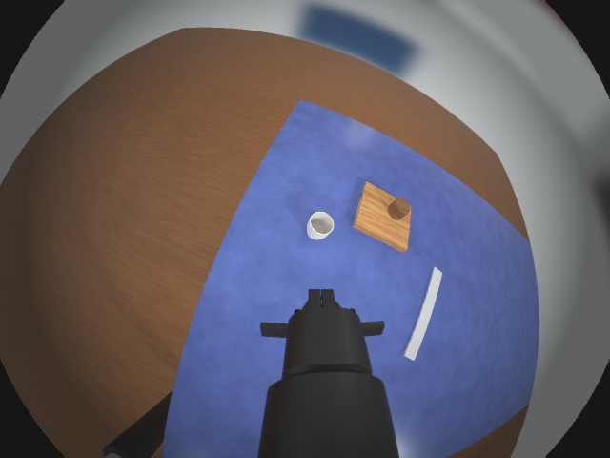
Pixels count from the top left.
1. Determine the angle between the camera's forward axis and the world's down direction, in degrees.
28
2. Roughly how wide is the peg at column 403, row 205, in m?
0.044
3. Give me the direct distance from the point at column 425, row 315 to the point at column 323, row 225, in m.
0.321
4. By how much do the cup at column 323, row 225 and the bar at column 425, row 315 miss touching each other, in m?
0.287
